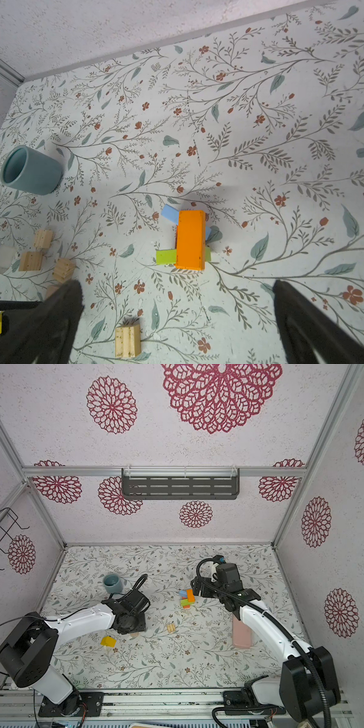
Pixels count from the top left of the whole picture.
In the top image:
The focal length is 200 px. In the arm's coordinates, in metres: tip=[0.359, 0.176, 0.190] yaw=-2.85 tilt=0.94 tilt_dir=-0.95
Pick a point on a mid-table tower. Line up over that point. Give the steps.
Mid-table tower: at (191, 239)
Where the gripper would land: (236, 278)
Gap right in the picture ~ -0.034 m
Gap up in the picture ~ 0.036 m
Picture right, in the arm's axes = (cos(yaw), sin(yaw)) = (cos(-2.85), sin(-2.85)) = (-0.958, -0.287)
Picture up, in the arm's axes = (-sin(yaw), cos(yaw)) = (0.287, -0.958)
Move = gap right * picture right + gap up * picture up = -0.034 * (-0.958, -0.287) + 0.036 * (0.287, -0.958) = (0.043, -0.025) m
Goal = tip + move = (0.359, 0.176) + (0.043, -0.025) = (0.402, 0.151) m
Distance to move = sqrt(0.043**2 + (-0.025)**2) = 0.050 m
Lined up before the move (within 0.02 m)? 0.050 >= 0.02, so no
